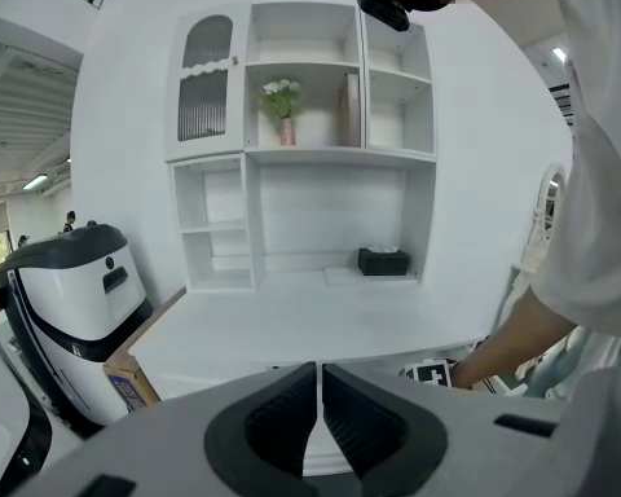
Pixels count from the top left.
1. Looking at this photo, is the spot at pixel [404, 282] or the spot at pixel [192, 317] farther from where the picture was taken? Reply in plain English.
Out of the spot at pixel [404, 282] and the spot at pixel [192, 317], the one further from the camera is the spot at pixel [404, 282].
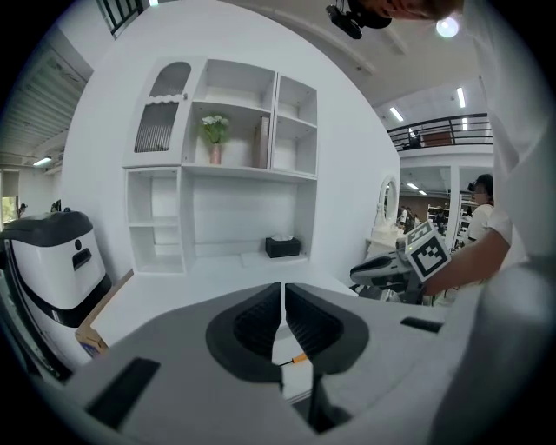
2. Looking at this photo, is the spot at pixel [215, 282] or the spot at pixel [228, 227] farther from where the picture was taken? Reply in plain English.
Out of the spot at pixel [215, 282] and the spot at pixel [228, 227], the one further from the camera is the spot at pixel [228, 227].
